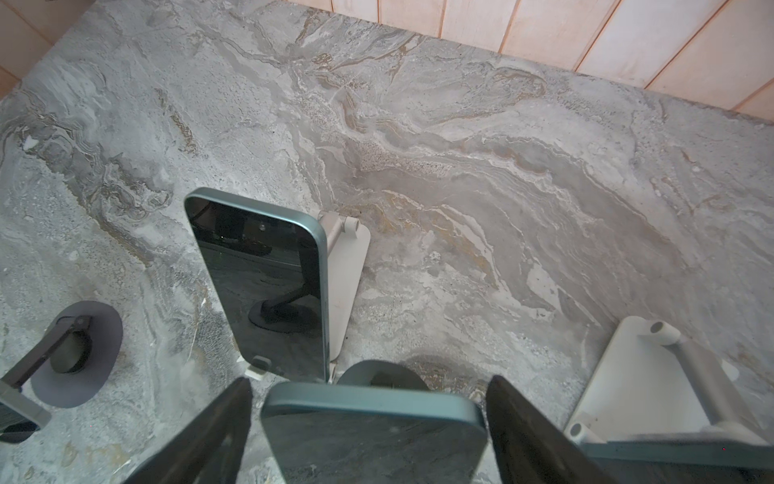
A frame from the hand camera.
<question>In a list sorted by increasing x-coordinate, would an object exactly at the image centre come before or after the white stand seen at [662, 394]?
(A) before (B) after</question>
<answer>A</answer>
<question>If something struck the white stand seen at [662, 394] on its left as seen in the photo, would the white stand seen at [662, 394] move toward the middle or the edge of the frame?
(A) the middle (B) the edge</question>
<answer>B</answer>
